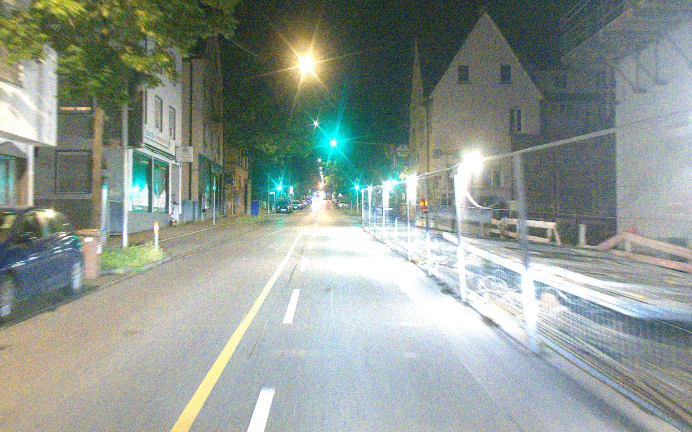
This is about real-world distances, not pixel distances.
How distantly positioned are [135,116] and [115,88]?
6.06 feet

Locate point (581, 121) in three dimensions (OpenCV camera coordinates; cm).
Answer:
(1531, -584, 4468)

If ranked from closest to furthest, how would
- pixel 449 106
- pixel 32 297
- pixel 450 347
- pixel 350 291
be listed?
1. pixel 450 347
2. pixel 32 297
3. pixel 350 291
4. pixel 449 106

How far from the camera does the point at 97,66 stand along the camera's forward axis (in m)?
14.9

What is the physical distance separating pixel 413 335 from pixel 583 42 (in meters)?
22.2

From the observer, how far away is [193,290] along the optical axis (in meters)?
11.8

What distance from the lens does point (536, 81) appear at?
4499 centimetres

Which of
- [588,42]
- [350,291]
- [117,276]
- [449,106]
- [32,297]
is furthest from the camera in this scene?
[449,106]

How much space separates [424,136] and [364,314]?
40.0 m

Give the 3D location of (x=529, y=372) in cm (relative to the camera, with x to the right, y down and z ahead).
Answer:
(173, 140, 650)

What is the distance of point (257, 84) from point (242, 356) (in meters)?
42.4

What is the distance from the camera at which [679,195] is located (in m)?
23.9

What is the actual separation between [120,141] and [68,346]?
11432 millimetres

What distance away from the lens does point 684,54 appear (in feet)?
76.9

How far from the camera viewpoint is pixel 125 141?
17.6m

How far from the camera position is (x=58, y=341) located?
7660 mm

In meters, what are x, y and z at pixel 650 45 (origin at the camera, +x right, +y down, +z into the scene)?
(11.45, -6.12, 25.84)

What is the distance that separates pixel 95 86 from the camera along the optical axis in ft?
49.2

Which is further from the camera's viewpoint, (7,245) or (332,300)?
(332,300)

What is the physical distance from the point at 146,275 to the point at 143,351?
24.5 ft

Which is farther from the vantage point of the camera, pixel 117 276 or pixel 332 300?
pixel 117 276

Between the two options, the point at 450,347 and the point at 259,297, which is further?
the point at 259,297

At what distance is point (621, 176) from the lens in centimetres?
2852
